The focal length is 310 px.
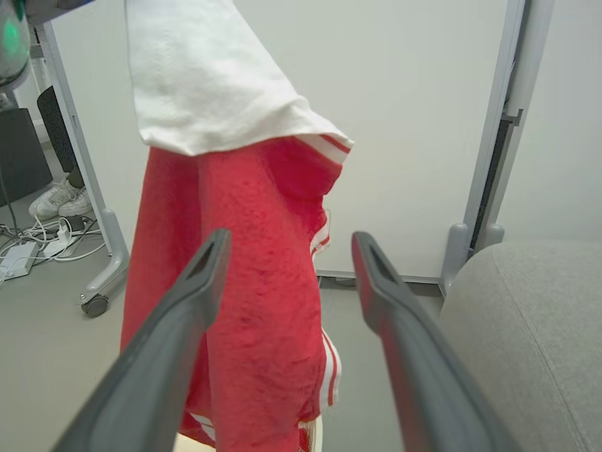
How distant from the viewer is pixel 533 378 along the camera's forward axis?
0.28 metres

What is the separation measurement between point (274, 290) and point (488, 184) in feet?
2.29

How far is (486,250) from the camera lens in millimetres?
483

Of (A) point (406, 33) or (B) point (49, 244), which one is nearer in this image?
(A) point (406, 33)

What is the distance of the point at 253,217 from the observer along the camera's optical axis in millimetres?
154

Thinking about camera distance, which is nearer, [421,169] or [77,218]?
[421,169]

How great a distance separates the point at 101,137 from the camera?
763mm

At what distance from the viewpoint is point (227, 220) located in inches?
5.88

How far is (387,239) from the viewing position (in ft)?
2.55

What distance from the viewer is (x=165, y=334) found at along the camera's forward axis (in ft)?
0.22

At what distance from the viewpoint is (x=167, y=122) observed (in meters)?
0.13

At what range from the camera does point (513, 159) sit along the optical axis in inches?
25.47

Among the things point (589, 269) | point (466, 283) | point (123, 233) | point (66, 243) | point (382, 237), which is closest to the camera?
point (589, 269)

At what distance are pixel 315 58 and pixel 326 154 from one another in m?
0.54

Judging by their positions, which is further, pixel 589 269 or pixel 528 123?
pixel 528 123

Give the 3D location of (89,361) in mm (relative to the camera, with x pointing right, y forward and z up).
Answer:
(-495, 689, -318)

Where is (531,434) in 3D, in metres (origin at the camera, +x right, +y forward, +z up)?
(0.197, 0.254, -0.178)

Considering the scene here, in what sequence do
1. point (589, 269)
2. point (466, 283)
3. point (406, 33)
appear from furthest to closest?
point (406, 33)
point (466, 283)
point (589, 269)

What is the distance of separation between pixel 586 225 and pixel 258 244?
0.85m

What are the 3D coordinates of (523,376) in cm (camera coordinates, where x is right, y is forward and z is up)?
(21.5, 29.2, -14.6)

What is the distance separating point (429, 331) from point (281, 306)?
103 millimetres

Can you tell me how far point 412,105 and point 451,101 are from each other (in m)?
0.07

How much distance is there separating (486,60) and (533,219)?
373 millimetres
